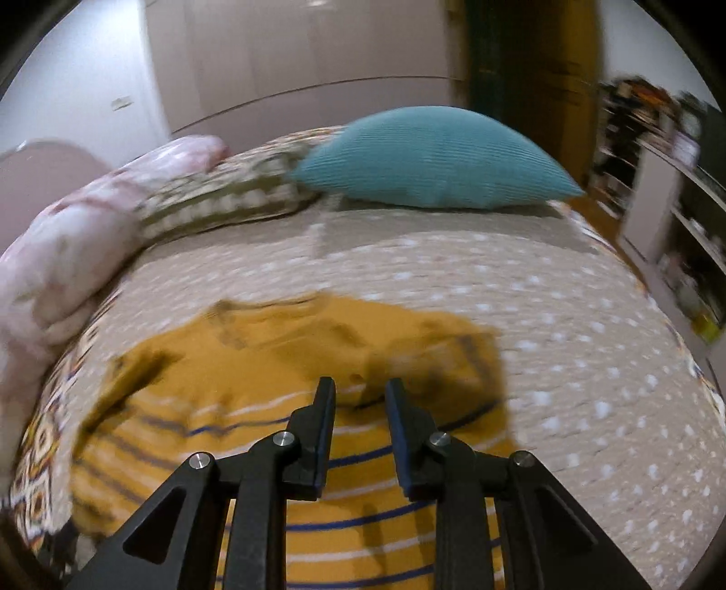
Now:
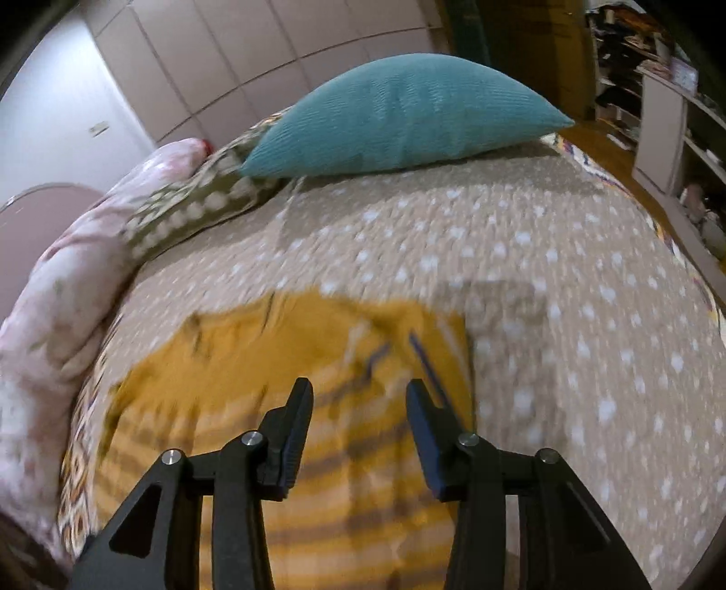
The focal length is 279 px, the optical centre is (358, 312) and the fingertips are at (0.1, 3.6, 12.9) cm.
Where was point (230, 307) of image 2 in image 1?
[268, 300]
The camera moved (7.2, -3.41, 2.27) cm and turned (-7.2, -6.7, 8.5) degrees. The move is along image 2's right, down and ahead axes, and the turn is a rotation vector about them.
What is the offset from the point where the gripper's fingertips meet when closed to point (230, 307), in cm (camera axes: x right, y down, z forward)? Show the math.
In image 1: (268, 300)
Lens distortion: too large to triangulate
Estimated depth ≈ 30.3 cm
Right of the camera ≈ -14.9 cm
Down from the camera ≈ -0.6 cm
From the fingertips = (right, down, depth) - fingertips = (-14.9, -0.6, 30.3) - (0.1, 3.6, 12.9) = (-15.0, -4.2, 17.4) cm
Would closing now pinch that exact spot? no
